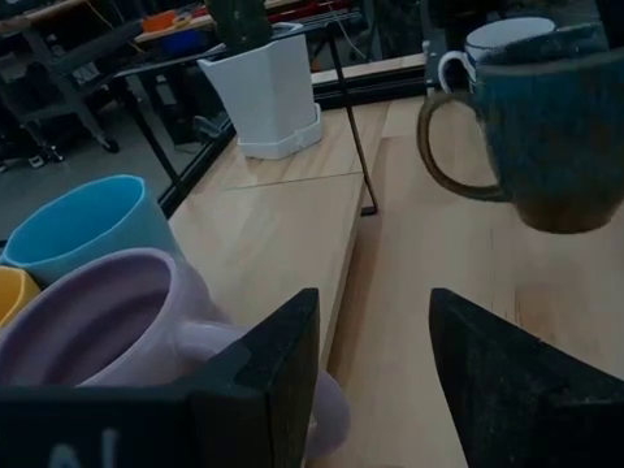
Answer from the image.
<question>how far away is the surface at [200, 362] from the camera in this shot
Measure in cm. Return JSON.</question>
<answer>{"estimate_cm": 14.8}</answer>
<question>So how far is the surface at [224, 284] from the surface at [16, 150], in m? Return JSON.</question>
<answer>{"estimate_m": 4.255}</answer>
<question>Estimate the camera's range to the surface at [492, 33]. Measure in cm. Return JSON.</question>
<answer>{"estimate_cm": 41.1}</answer>
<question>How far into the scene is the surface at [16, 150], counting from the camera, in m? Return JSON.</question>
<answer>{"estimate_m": 3.739}</answer>
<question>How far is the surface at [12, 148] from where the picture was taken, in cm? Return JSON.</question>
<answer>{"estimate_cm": 373.9}</answer>
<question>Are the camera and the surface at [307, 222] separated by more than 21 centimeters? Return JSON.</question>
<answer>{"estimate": true}</answer>
